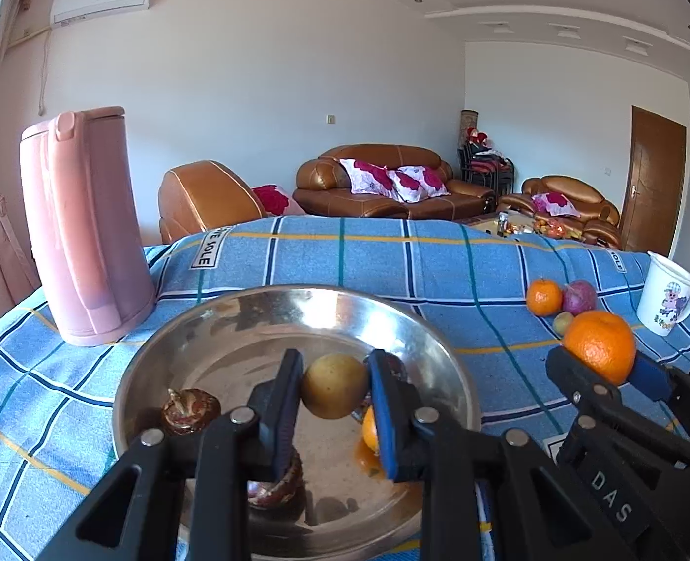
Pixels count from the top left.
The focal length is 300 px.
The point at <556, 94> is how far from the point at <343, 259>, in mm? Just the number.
4424
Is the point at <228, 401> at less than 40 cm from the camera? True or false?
True.
